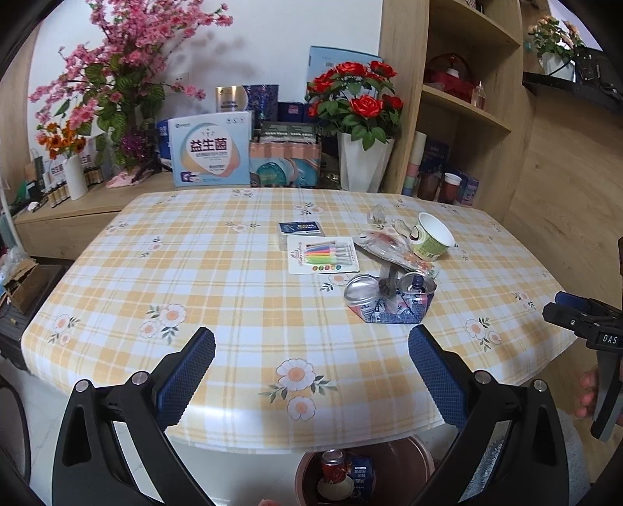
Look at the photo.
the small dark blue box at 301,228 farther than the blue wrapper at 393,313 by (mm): 118
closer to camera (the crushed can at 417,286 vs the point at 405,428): point at 405,428
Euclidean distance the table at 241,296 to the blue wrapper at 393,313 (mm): 201
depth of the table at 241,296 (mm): 307
